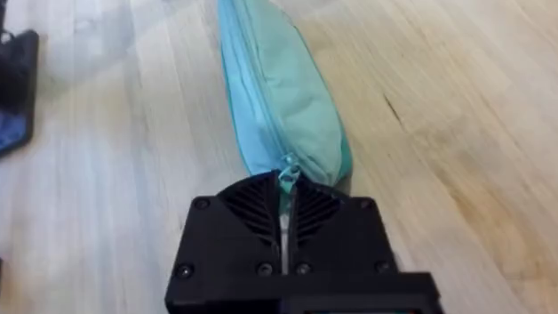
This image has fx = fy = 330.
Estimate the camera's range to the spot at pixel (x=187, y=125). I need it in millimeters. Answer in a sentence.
The z-distance from the camera to the spot at pixel (x=187, y=125) is 335 mm.

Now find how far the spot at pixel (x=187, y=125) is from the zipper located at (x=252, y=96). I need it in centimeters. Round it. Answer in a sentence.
The actual distance between the zipper located at (x=252, y=96) and the spot at pixel (x=187, y=125) is close to 14 cm.

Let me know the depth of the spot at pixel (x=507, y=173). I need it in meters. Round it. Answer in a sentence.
Along the camera's viewing axis, the spot at pixel (x=507, y=173) is 0.24 m out.

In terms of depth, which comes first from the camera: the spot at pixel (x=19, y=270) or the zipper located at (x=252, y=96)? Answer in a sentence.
Comparing the spot at pixel (x=19, y=270) and the zipper located at (x=252, y=96), the smaller distance from the camera belongs to the zipper located at (x=252, y=96).

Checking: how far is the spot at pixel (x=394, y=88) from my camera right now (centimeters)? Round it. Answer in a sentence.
Seen from the camera, the spot at pixel (x=394, y=88) lies at a depth of 29 cm.

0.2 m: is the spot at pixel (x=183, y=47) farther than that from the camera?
yes

